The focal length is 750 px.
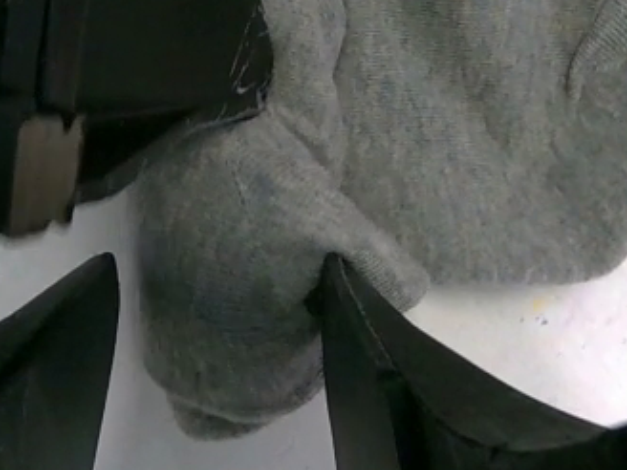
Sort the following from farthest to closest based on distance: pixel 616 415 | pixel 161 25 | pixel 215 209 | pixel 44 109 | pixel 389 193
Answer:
1. pixel 616 415
2. pixel 389 193
3. pixel 215 209
4. pixel 161 25
5. pixel 44 109

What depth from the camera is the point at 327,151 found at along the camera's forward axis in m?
0.151

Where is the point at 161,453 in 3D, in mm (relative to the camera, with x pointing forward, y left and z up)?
(169, 34, -49)

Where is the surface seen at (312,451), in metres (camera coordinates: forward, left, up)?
(0.177, 0.001, -0.050)

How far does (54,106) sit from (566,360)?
15.6 cm

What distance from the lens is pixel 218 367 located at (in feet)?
0.472

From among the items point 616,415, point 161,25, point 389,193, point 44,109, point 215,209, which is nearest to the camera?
point 44,109

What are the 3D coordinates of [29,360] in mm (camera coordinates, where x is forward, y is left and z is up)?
(91, 35, -16)

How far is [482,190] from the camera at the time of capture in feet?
0.561

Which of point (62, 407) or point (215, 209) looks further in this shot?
point (215, 209)

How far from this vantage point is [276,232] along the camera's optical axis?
0.136 meters

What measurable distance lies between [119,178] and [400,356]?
42 millimetres

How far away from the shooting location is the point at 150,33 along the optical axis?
3.86 inches

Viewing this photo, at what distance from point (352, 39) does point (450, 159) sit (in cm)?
3.4

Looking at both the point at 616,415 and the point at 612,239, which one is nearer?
the point at 612,239

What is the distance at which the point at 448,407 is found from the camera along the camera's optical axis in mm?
80

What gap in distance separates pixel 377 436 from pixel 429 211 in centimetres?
8.8

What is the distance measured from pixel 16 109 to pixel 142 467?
12.4 cm

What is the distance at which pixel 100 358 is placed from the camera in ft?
0.431

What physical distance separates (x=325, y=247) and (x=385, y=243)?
0.017 m

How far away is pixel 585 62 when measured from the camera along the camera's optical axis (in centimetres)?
16.5

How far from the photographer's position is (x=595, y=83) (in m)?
0.166

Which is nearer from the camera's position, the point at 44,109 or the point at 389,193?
the point at 44,109
